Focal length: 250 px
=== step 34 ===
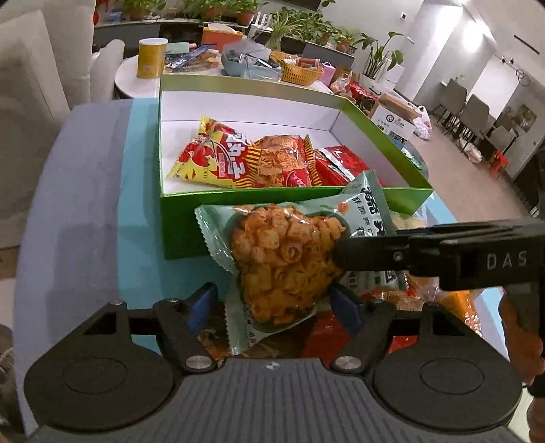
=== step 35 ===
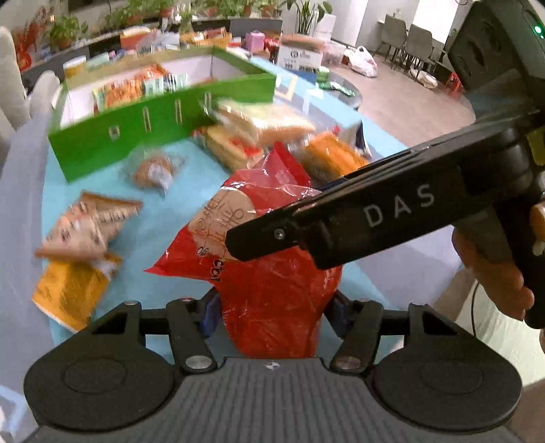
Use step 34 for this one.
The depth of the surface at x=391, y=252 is 103mm.
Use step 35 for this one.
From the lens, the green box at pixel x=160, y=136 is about 252mm away.
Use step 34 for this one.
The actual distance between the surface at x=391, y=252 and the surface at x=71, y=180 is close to 272mm.
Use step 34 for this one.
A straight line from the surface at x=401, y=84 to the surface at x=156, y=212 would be 4330mm long.
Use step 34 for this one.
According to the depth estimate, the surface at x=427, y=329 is 70mm from the camera.
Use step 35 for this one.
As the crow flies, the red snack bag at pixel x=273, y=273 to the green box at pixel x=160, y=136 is 216mm.
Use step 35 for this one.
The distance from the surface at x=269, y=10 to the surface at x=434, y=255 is 2819mm.
